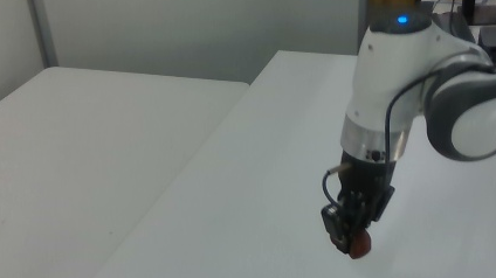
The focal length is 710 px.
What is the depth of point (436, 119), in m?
0.819
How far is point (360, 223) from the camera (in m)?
1.062
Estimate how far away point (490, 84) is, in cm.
79.3
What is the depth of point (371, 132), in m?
0.906
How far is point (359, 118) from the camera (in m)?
0.907
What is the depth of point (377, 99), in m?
0.878
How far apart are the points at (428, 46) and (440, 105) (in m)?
0.087
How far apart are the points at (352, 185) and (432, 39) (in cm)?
21.9
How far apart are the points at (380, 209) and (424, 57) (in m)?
0.269
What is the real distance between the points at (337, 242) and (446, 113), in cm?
30.4
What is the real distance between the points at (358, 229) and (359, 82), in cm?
25.8
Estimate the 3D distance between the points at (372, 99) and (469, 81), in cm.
12.0
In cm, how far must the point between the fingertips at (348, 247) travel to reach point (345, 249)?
2.4
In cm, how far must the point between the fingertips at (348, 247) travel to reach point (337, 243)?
3.1
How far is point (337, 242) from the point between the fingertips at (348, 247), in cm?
3.2
